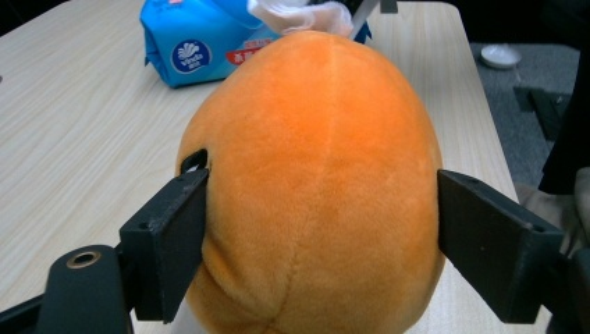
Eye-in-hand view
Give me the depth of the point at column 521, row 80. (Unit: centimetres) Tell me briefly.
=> In this image, the depth of the point at column 521, row 80 is roughly 130.5 cm.
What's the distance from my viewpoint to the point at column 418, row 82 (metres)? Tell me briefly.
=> Looking through the camera, the point at column 418, row 82 is about 0.278 m away.
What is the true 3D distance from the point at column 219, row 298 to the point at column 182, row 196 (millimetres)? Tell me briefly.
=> The point at column 219, row 298 and the point at column 182, row 196 are 30 mm apart.
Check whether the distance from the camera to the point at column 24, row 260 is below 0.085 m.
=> No
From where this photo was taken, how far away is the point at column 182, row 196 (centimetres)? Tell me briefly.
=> The point at column 182, row 196 is at a depth of 7.3 cm.
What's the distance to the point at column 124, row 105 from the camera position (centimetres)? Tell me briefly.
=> The z-distance from the camera to the point at column 124, row 105 is 28.6 cm.
